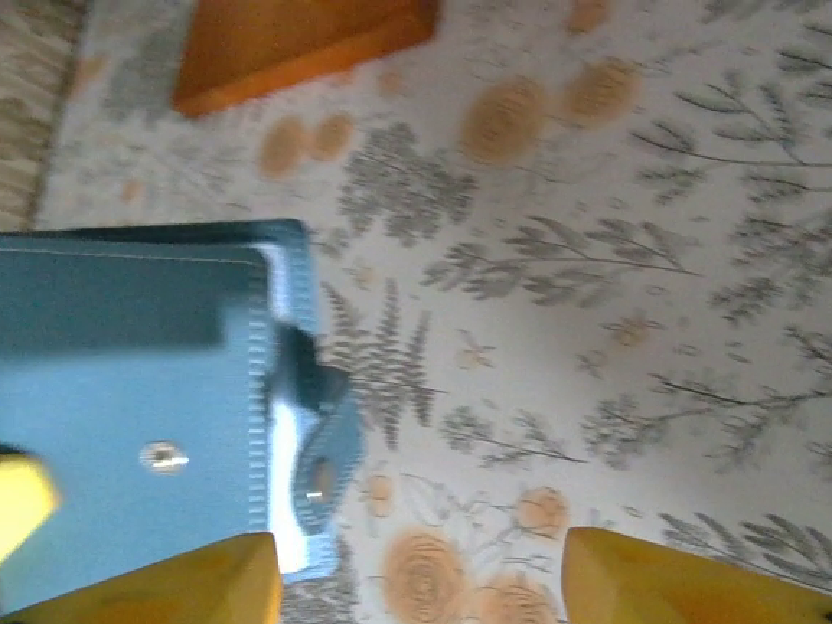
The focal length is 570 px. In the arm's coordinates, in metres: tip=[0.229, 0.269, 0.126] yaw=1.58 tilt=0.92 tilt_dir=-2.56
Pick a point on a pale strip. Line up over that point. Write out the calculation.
Pale strip: at (280, 418)
Going straight down, the gripper lands at: (623, 534)
Gap right in the picture ≈ -0.048 m
Gap up in the picture ≈ 0.030 m
Picture right, in the arm's axes = (cos(yaw), sin(yaw)) = (cos(1.58), sin(1.58)) = (-0.009, 1.000)
Picture up, in the arm's axes = (-sin(yaw), cos(yaw)) = (-1.000, -0.009)
Move = gap right * picture right + gap up * picture up = -0.048 * (-0.009, 1.000) + 0.030 * (-1.000, -0.009) = (-0.030, -0.048) m
New position = tip + move = (0.229, 0.269) + (-0.030, -0.048) = (0.199, 0.221) m
Distance to move = sqrt((-0.030)^2 + (-0.048)^2) = 0.057 m
Lined up already (within 0.02 m)? 0.057 >= 0.02, so no
